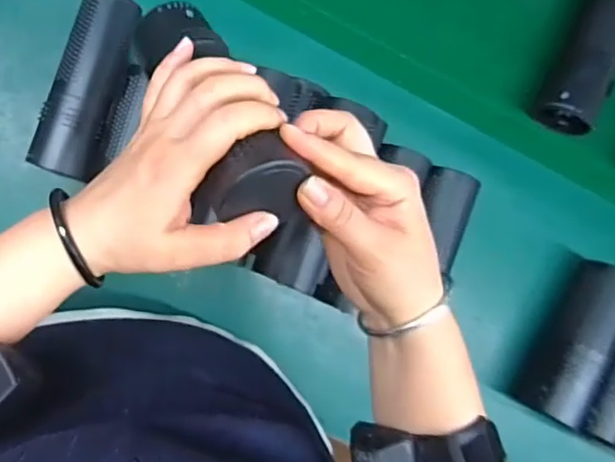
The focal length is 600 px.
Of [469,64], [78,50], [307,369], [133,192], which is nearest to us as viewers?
[133,192]

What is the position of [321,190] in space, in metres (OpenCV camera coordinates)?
(0.005, -0.022, 0.321)

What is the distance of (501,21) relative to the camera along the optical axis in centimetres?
79.8

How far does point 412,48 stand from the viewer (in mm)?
878

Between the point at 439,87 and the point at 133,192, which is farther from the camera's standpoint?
the point at 439,87

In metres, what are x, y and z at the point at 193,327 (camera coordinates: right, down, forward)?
(-0.100, 0.083, 0.514)

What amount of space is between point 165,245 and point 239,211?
1.67 inches

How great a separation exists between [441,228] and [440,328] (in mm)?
257

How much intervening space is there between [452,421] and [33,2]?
465 millimetres

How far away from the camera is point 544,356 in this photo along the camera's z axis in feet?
2.248

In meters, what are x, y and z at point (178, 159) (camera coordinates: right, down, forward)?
(-0.065, -0.036, 0.292)

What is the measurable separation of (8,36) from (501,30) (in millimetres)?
595

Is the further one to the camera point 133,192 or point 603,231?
point 603,231

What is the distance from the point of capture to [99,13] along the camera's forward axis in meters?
0.472

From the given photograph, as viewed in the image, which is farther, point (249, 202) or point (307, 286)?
point (307, 286)

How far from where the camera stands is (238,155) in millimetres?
301

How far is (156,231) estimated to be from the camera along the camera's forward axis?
30.4 centimetres

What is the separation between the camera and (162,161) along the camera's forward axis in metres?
0.294

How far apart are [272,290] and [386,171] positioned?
0.297 metres

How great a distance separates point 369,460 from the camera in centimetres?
34.5

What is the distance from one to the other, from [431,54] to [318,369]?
48.7 cm

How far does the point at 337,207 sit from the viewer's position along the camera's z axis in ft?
1.066

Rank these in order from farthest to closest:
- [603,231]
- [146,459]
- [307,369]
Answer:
[603,231] > [307,369] > [146,459]
